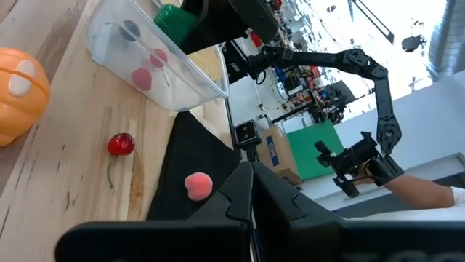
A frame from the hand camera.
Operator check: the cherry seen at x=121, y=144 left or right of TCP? left
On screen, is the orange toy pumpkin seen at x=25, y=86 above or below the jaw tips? above
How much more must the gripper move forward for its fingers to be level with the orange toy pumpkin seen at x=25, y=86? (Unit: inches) 2.0 inches
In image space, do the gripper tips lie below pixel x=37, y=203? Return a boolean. false
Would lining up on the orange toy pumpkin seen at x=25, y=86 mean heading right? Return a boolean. false
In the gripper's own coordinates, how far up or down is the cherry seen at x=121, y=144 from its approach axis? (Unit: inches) down by 1.1 inches
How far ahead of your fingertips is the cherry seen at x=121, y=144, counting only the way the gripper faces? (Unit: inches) 4.0 inches
